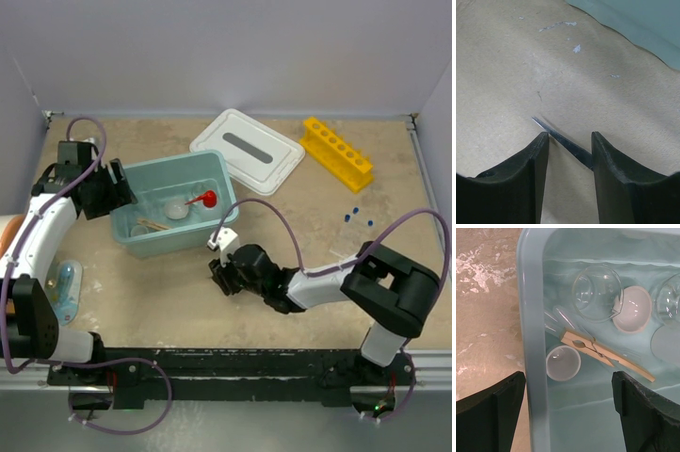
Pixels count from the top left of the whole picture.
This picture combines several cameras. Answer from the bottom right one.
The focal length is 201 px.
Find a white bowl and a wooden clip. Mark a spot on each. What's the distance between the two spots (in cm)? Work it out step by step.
White bowl: pixel (632, 308), depth ≈ 28.3 cm
Wooden clip: pixel (605, 355), depth ≈ 26.1 cm
Gap in the image plane ≈ 7.6 cm
Depth gap = 28.3 − 26.1 = 2.2 cm
Straight-line distance = √(gap in the image plane² + depth gap²) = √(7.6² + 2.2²) = 7.9 cm
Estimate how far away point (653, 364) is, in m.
0.326
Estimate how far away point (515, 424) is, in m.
0.125
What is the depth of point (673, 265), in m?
0.287
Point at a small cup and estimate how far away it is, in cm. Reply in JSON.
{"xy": [564, 362], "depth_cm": 26.3}
